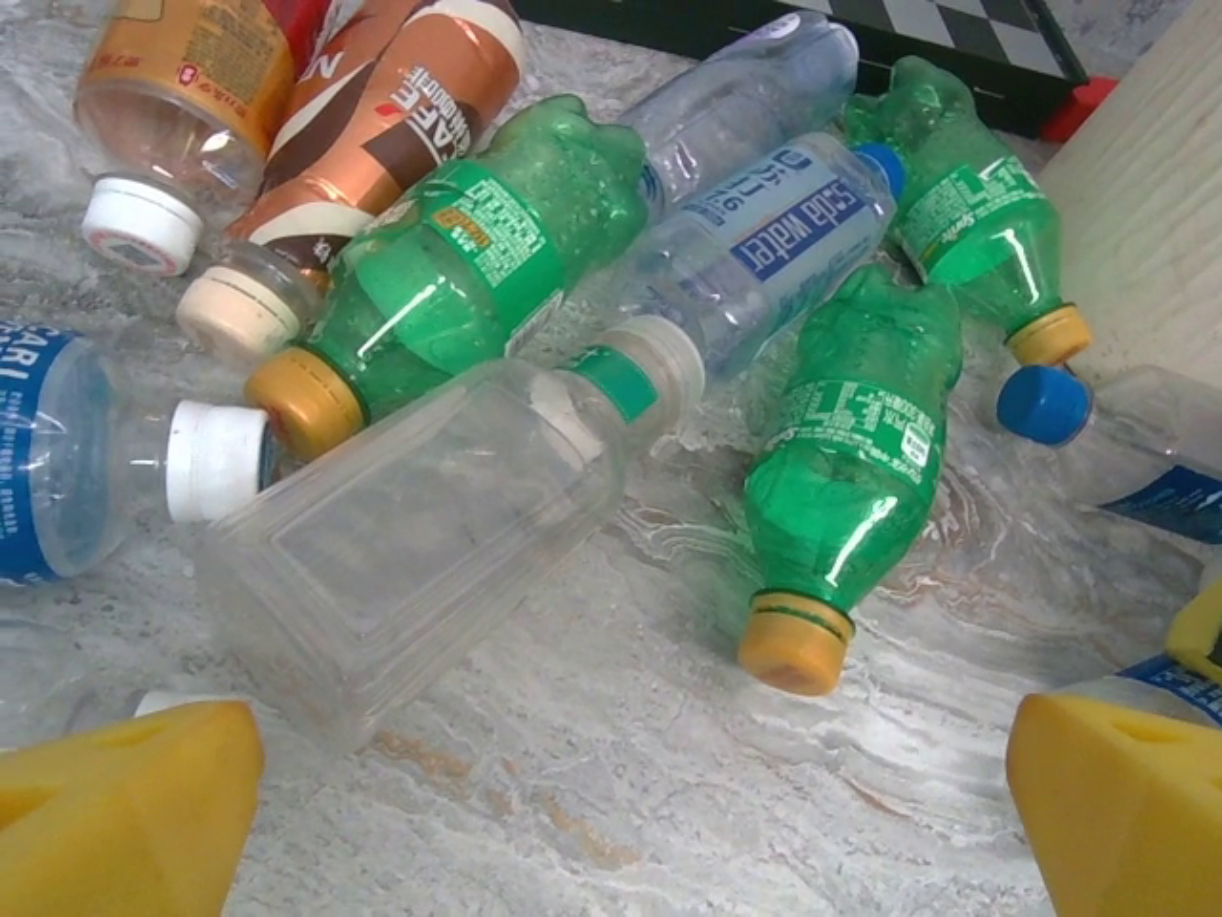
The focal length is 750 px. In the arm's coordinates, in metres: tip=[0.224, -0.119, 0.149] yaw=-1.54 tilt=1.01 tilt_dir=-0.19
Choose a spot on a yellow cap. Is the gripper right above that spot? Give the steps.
Yellow cap: pixel (795, 640)
Spot straight below the gripper: (468, 822)
Offset right in the image ≈ 0.082 m
Offset up in the image ≈ 0.046 m
Image right, in the arm's axes = (cos(yaw), sin(yaw)) = (cos(-1.54), sin(-1.54)) = (0.031, -1.000)
Image up, in the arm's axes = (-sin(yaw), cos(yaw)) = (1.000, 0.031)
Move = offset right · image right + offset up · image up = 0.082 · (0.031, -1.000) + 0.046 · (1.000, 0.031) = (0.049, -0.081) m
Target = tip + move = (0.224, -0.119) + (0.049, -0.081) = (0.273, -0.200) m
Length of the move = √(0.049² + (-0.081)²) = 0.095 m
Lined up (within 0.02 m)? 0.095 ≥ 0.02, so no
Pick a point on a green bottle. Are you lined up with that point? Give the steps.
Green bottle: pixel (842, 486)
Spot straight below the gripper: (468, 822)
Offset right in the image ≈ 0.096 m
Offset up in the image ≈ 0.091 m
Image right, in the arm's axes = (cos(yaw), sin(yaw)) = (cos(-1.54), sin(-1.54)) = (0.031, -1.000)
Image up, in the arm's axes = (-sin(yaw), cos(yaw)) = (1.000, 0.031)
Move = offset right · image right + offset up · image up = 0.096 · (0.031, -1.000) + 0.091 · (1.000, 0.031) = (0.094, -0.093) m
Target = tip + move = (0.224, -0.119) + (0.094, -0.093) = (0.318, -0.212) m
Length of the move = √(0.094² + (-0.093)²) = 0.132 m
Lined up (within 0.02 m)? 0.132 ≥ 0.02, so no
